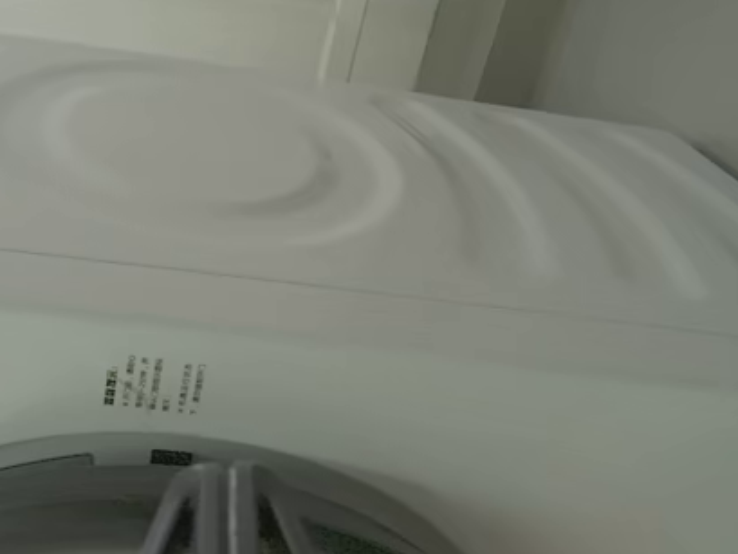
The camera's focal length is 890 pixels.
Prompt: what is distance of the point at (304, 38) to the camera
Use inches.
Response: 57.2

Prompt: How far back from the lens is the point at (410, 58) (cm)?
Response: 150.5

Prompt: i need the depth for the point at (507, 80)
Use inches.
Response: 52.0

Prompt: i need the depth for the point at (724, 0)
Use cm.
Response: 95.3

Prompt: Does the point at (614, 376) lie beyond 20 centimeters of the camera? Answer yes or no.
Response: Yes

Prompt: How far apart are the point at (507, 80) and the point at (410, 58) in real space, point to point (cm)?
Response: 23.5

